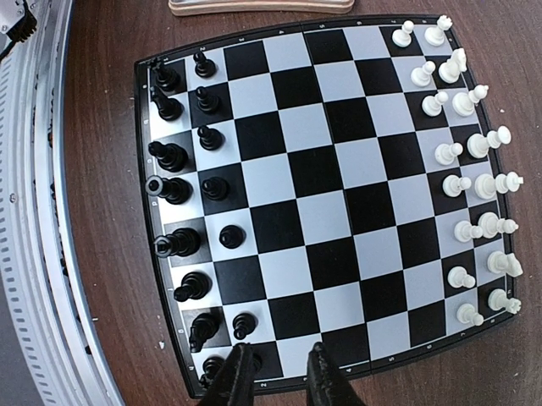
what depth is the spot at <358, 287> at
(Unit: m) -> Somewhere near 0.184 m.
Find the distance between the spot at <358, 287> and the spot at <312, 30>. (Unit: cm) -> Straight line: 19.6 cm.
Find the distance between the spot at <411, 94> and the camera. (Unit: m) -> 0.191 m or so.
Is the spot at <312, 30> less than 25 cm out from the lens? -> yep
